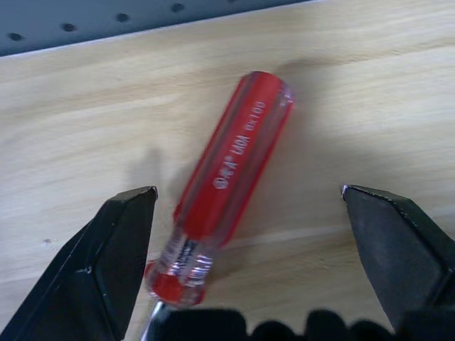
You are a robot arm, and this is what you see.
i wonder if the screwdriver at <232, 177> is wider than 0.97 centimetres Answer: yes
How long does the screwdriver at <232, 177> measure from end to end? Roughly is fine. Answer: about 9 centimetres
